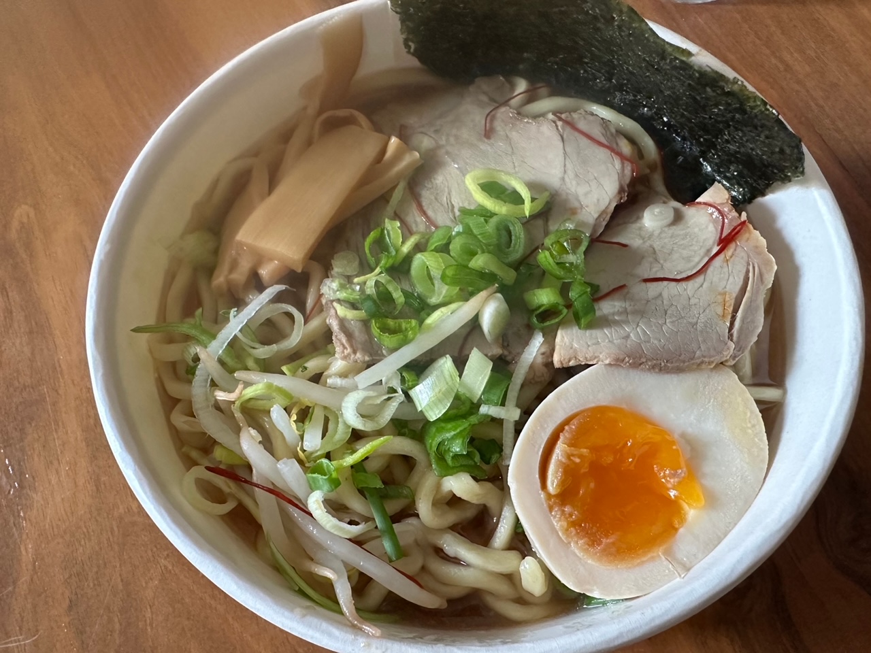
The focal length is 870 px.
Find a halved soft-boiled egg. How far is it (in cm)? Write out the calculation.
Location: (637, 475)
Edges: (527, 535), (757, 408)
Apparent size = √((757 − 527)² + (535 − 408)²) = 263 px
True size ≈ 5.2 cm
Depth = focal length × true size / apparent size = 870 × 5.2 / 263 = 17.2 cm
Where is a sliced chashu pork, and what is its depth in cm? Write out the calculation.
Location: (447, 189)
Edges: (326, 309), (588, 113)
Apparent size = √((588 − 326)² + (309 − 113)²) = 327 px
True size ≈ 7.5 cm
Depth = focal length × true size / apparent size = 870 × 7.5 / 327 = 20.0 cm
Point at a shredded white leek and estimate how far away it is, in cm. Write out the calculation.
Location: (205, 376)
Edges: (207, 432), (266, 289)
Apparent size = √((266 − 207)² + (432 − 289)²) = 155 px
True size ≈ 3.3 cm
Depth = focal length × true size / apparent size = 870 × 3.3 / 155 = 18.5 cm
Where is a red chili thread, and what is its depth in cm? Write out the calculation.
Location: (291, 503)
Edges: (207, 465), (422, 585)
Apparent size = √((422 − 207)² + (585 − 465)²) = 246 px
True size ≈ 5.1 cm
Depth = focal length × true size / apparent size = 870 × 5.1 / 246 = 18.0 cm
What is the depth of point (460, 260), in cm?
18.1
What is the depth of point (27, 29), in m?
0.227
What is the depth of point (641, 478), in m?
0.172
